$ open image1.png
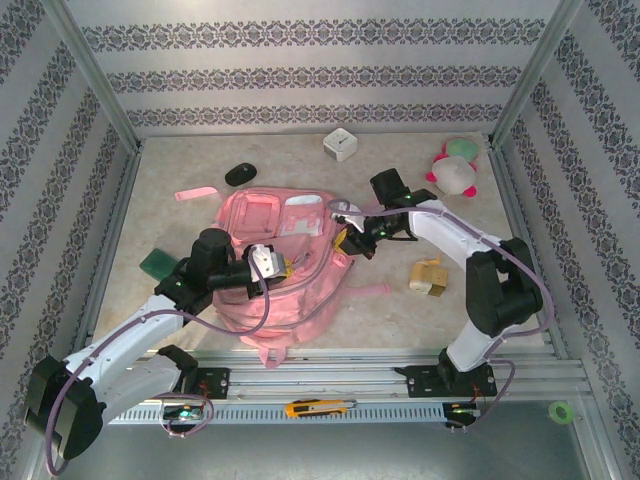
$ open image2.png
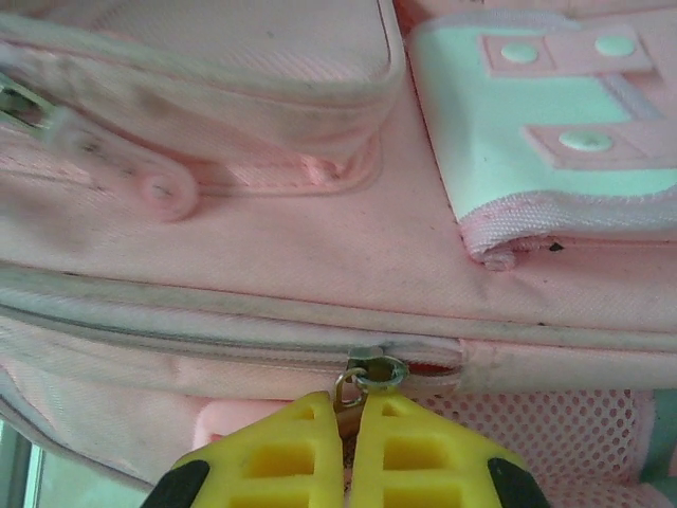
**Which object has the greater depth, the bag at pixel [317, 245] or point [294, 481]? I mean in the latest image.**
bag at pixel [317, 245]

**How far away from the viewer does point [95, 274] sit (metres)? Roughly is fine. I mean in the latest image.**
0.09

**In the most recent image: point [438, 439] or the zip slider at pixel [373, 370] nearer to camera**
point [438, 439]

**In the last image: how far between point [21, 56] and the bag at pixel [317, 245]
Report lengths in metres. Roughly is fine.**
0.07

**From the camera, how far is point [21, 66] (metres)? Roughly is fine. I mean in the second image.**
0.08

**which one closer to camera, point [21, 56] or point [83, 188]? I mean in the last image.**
point [21, 56]

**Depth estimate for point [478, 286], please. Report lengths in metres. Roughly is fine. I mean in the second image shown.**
0.10

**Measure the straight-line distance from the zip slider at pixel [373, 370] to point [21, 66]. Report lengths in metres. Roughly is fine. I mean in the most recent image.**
0.09

